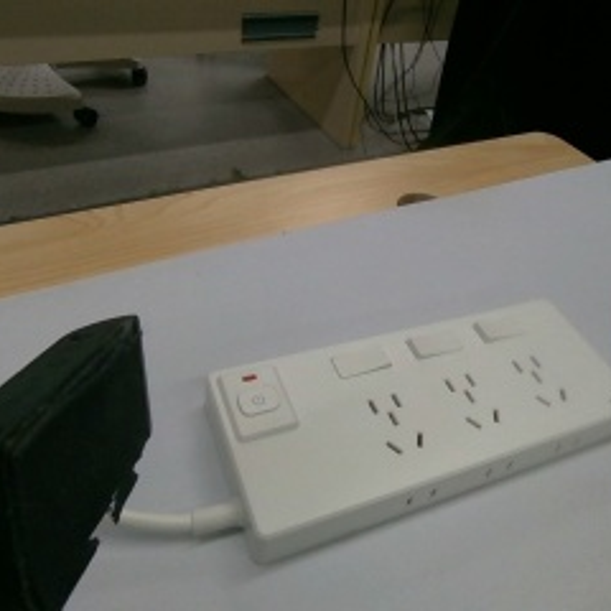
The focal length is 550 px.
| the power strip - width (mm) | 87 |
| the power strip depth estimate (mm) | 261 |
